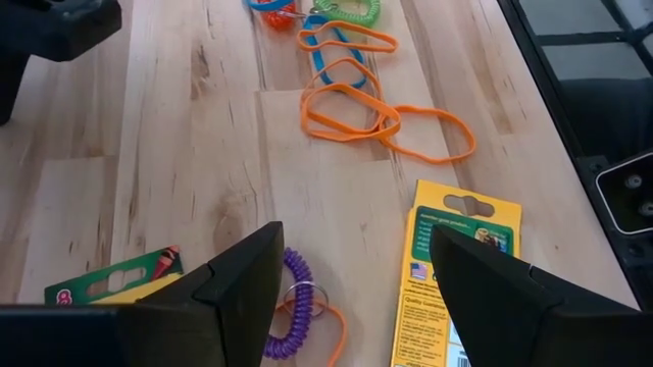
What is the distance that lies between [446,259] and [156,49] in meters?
0.252

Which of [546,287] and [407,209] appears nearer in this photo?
[546,287]

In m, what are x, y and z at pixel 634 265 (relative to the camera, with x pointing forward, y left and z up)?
(0.215, -0.200, -0.052)

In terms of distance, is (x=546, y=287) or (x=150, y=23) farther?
(x=150, y=23)

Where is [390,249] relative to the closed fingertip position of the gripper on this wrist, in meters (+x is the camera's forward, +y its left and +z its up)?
(0.094, -0.028, -0.020)

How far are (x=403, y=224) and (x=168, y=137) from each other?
0.538 ft

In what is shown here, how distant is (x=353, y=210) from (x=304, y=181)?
0.120 feet

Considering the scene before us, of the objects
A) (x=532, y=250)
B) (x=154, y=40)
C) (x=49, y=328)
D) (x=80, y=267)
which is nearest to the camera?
(x=49, y=328)

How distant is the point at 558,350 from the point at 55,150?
26.5 centimetres

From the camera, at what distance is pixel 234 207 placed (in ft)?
0.671

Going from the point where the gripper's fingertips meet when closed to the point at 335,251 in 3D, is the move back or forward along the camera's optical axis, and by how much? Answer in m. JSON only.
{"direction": "forward", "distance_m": 0.091}

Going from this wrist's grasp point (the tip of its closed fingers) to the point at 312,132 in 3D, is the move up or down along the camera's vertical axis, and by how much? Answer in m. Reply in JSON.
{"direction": "up", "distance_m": 0.056}

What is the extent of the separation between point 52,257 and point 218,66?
0.524 ft

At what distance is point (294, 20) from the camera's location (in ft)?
0.873

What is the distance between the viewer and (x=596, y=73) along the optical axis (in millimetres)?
1492

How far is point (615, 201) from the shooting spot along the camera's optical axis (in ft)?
0.701

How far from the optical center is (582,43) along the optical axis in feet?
5.118

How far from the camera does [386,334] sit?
18.5 cm

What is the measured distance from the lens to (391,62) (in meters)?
0.261

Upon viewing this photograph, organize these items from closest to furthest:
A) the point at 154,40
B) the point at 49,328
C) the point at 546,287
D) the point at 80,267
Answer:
the point at 49,328, the point at 546,287, the point at 80,267, the point at 154,40

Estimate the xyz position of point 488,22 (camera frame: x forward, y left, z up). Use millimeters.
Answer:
(290, -141, 145)

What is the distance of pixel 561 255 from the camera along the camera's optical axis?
0.701 feet

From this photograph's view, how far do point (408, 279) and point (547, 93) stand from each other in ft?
0.655

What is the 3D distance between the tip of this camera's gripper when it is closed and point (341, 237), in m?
0.095

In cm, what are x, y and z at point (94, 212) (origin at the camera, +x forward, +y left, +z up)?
(19.5, 13.9, -1.6)

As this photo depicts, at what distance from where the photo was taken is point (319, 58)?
0.252 m

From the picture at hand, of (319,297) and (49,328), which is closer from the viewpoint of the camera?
(49,328)
